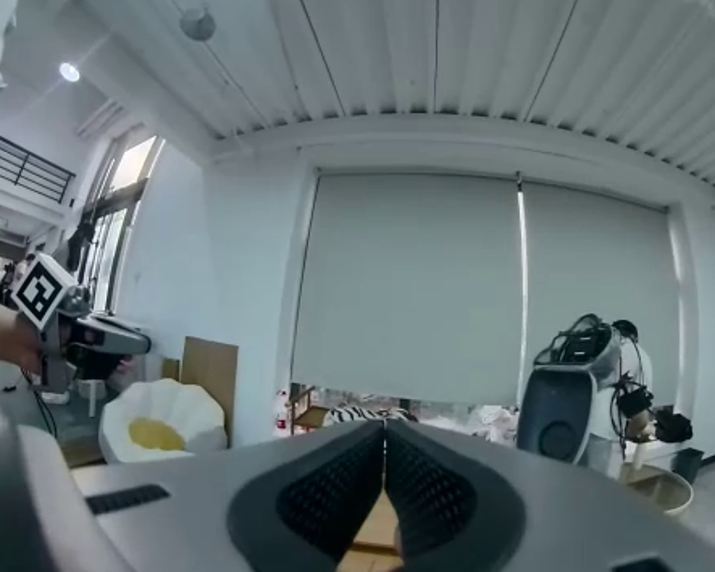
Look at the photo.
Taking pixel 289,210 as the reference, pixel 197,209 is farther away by 0.29 metres.
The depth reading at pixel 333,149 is 1.88 metres.
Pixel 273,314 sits 1.74 metres from the camera.
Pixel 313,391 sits 1.76 metres from the camera.
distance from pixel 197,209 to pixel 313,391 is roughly 2.01 metres
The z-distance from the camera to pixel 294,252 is 1.87 metres.
